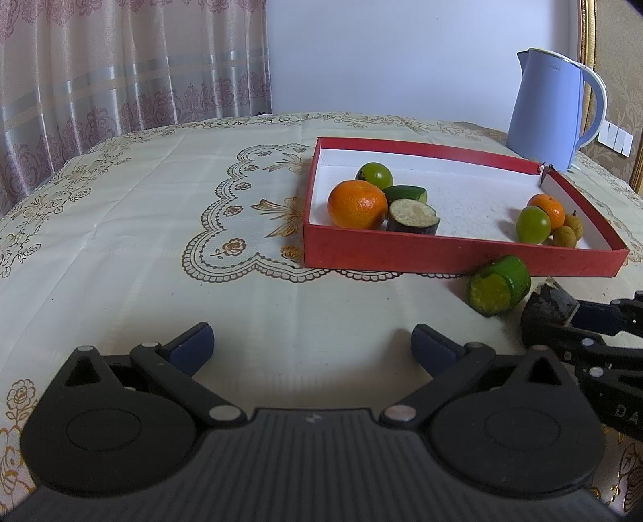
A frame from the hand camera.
The spot at pixel [82, 294] is at a depth of 16.6 cm.
The distance from the camera to the light blue kettle @ [551, 109] is 36.0 cm.
From the camera's viewpoint, the closer of the spot at pixel [78, 313] and the spot at pixel [299, 76] is the spot at pixel [78, 313].
The straight-line distance between the light blue kettle @ [551, 109] and the spot at pixel [82, 294] is 68.0 cm.
The distance from the camera to the spot at pixel [558, 278] is 18.2 cm.
